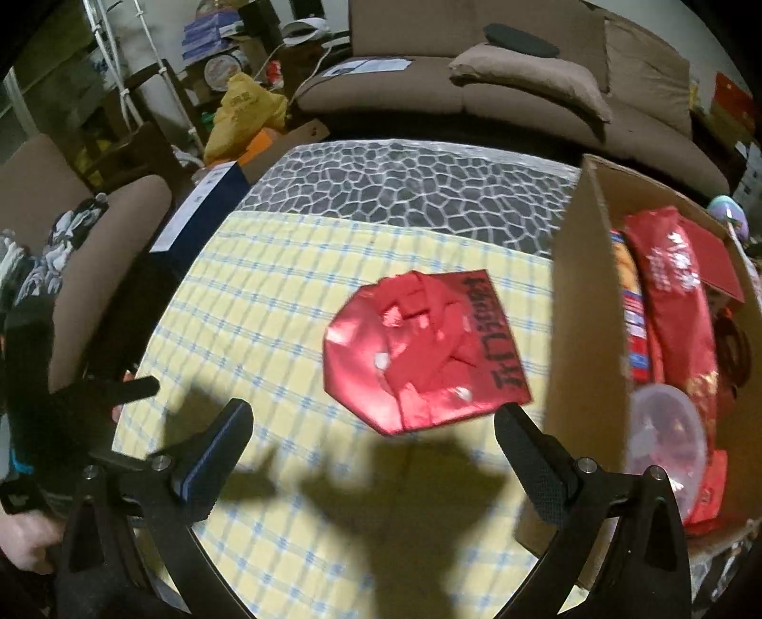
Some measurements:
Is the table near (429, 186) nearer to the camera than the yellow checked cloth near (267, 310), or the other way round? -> the yellow checked cloth
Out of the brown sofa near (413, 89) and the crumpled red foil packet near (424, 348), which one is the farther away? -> the brown sofa
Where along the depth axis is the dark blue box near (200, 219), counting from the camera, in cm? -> about 73.8 cm
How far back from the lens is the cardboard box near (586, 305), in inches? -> about 7.3 in
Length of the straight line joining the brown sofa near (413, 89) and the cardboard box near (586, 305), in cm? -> about 92.2 cm
